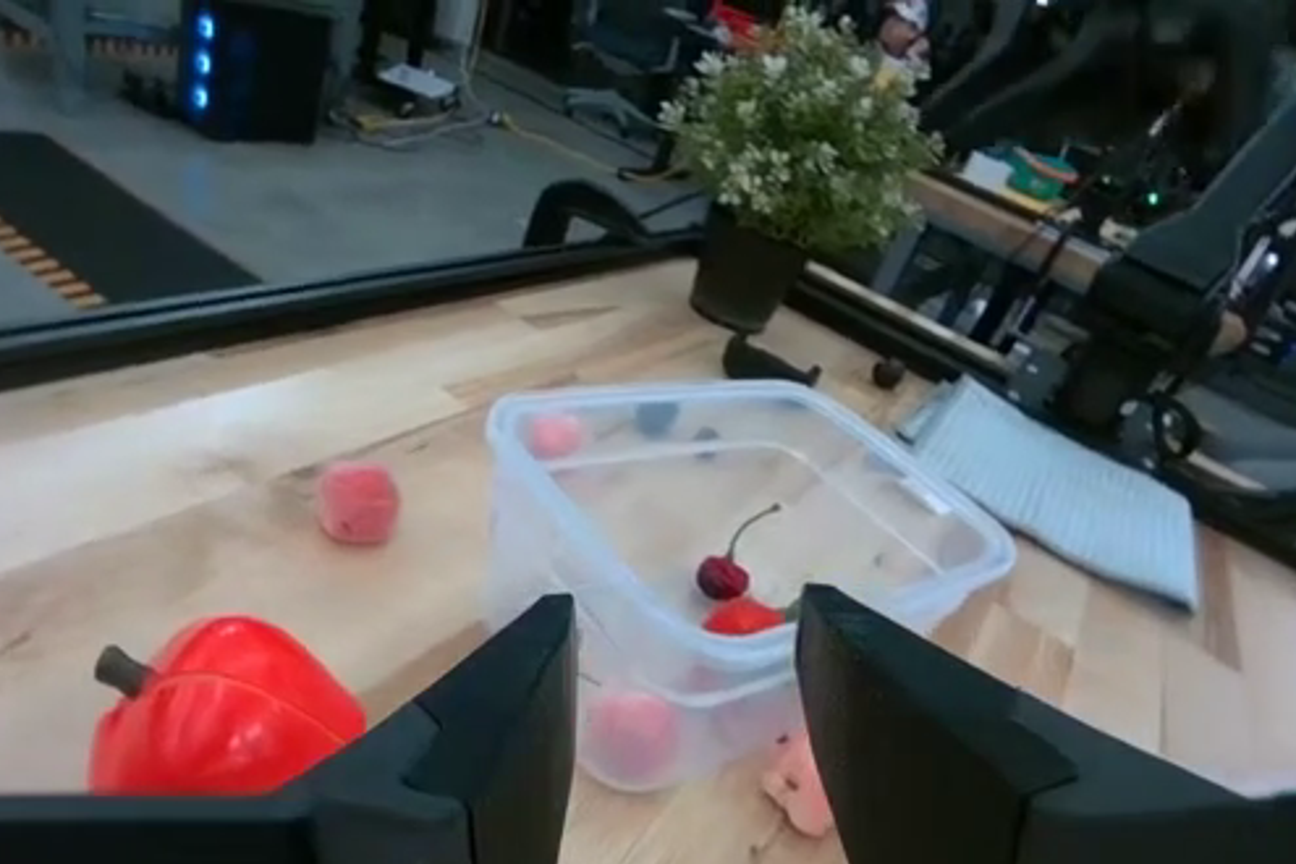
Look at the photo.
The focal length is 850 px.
Q1. With a gradient filter shading the lower part of the frame, which of the pink berry at pixel 354,483 or the red pepper at pixel 234,716 receives heavier shading?
A1. the red pepper

Q2. Would turning the camera left reduce the error in centring the red pepper at pixel 234,716?
A2. yes

Q3. If you rotated this photo by 180 degrees, would the red pepper at pixel 234,716 be the lower of the two, compared with the pink berry at pixel 354,483?
A3. no

